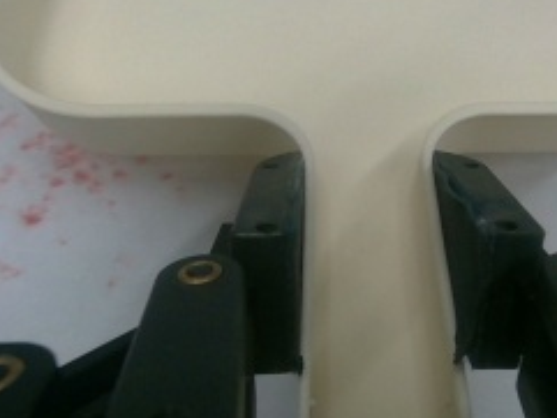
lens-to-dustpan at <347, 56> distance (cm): 13.2
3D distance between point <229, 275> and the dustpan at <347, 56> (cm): 8.2
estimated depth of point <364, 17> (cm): 13.8
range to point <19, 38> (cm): 12.4
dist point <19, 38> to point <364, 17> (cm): 8.5
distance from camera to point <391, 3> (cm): 14.0
